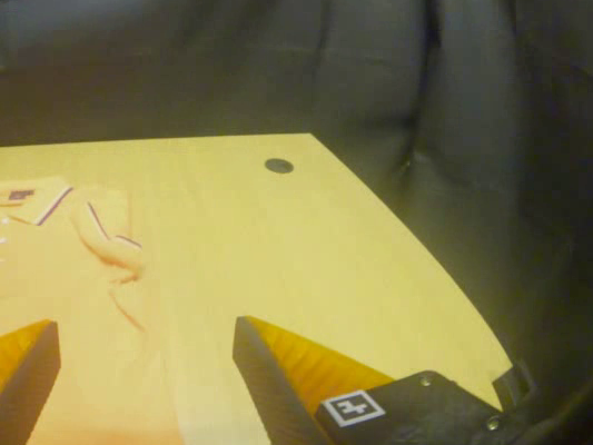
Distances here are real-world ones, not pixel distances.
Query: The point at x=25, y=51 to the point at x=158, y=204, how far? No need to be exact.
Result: ~42 centimetres
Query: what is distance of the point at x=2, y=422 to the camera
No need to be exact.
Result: ~6 centimetres
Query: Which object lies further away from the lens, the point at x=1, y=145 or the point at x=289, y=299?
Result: the point at x=1, y=145
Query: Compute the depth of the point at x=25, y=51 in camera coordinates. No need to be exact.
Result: ~43 centimetres
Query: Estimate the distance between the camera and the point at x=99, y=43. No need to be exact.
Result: ~49 centimetres
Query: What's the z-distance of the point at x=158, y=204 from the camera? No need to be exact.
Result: ~49 centimetres
